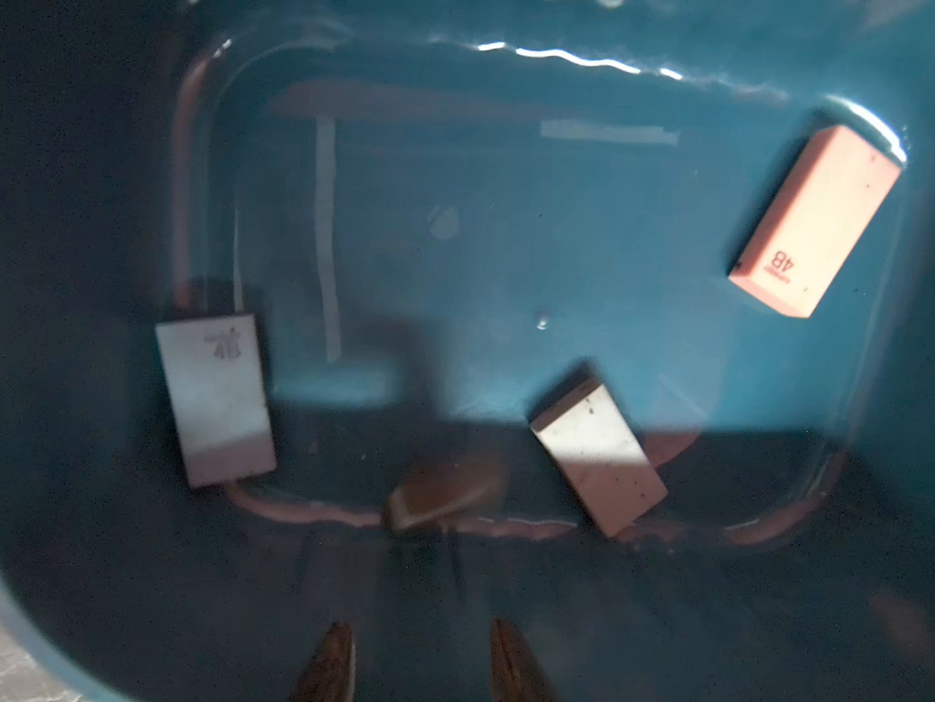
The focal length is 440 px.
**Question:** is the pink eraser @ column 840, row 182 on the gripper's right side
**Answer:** yes

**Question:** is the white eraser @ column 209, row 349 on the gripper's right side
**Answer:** no

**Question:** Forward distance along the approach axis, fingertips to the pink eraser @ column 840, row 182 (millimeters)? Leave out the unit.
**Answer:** 74

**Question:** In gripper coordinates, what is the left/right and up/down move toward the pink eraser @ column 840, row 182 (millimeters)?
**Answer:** 118 right, 81 up

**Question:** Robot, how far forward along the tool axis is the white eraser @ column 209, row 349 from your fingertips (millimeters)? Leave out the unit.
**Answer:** 52

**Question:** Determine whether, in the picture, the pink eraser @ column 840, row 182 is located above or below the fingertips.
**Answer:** above

